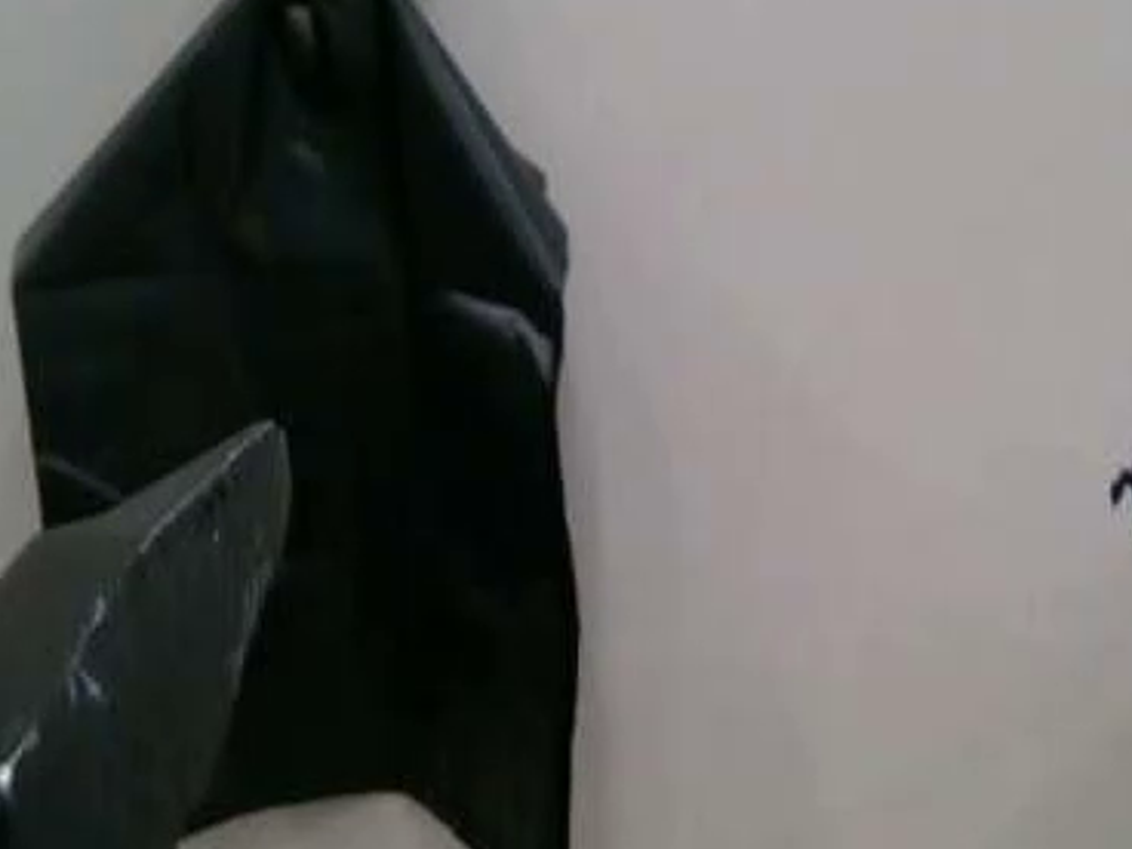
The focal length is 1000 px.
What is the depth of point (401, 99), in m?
0.480
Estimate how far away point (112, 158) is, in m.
0.469
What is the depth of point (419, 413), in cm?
52.2
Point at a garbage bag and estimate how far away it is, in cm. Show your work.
Position in the image: (309, 244)
Edges: (21, 347), (559, 329)
Span in pixels = sqrt((559 - 21)^2 + (347 - 329)^2) = 538 px
Actual span ≈ 25.3 cm
Distance = focal length * actual span / span in pixels = 1000 * 25.3 / 538 = 47.0 cm
